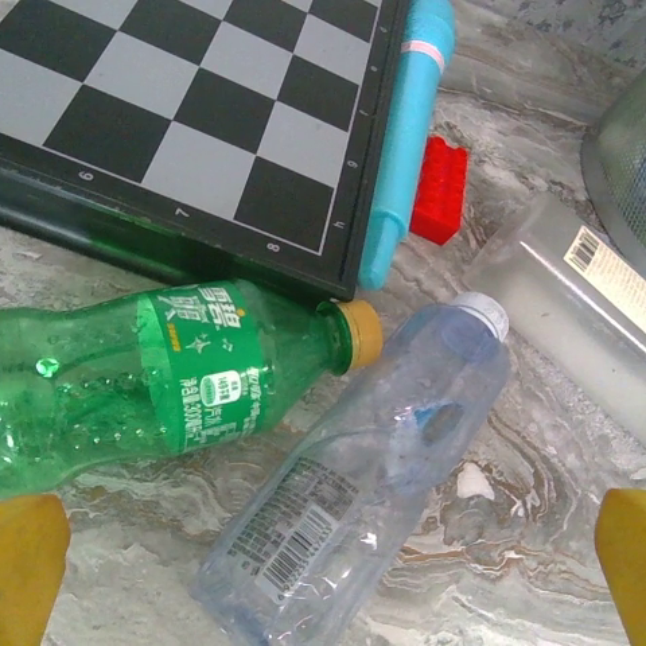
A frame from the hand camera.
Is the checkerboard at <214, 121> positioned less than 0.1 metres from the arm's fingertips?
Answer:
No.
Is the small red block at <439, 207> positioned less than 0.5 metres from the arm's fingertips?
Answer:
Yes.
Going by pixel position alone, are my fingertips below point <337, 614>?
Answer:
No.
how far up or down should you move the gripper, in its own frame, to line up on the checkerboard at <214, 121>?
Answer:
Up by 0.051 metres.
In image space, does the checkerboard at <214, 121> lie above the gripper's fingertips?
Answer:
Yes.
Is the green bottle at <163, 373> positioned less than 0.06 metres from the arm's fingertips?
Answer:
No.
